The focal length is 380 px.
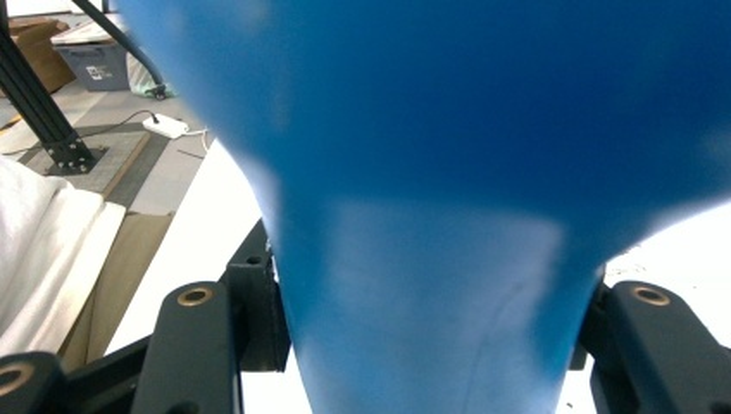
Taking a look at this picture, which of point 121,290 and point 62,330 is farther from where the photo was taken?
point 121,290

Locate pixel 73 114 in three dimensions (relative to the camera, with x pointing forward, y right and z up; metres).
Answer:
(1.812, -1.421, 0.447)

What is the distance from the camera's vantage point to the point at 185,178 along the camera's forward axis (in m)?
1.392

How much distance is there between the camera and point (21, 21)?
209.1 centimetres

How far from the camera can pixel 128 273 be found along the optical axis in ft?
0.992

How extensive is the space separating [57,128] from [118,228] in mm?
1405

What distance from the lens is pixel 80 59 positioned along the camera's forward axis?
1900 millimetres

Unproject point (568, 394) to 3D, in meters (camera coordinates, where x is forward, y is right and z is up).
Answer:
(0.126, 0.069, -0.064)

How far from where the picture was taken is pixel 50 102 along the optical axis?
52.10 inches

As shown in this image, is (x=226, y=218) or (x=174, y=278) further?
(x=226, y=218)

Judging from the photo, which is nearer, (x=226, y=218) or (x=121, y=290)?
(x=226, y=218)

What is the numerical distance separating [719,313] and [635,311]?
0.453 ft

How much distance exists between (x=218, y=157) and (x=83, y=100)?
220.5cm

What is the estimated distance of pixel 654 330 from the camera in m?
0.061

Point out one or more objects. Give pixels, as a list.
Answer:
- bottle (449, 207)

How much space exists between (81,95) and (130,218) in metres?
2.172

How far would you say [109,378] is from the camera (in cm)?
6.3

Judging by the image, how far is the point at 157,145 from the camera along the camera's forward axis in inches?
61.94
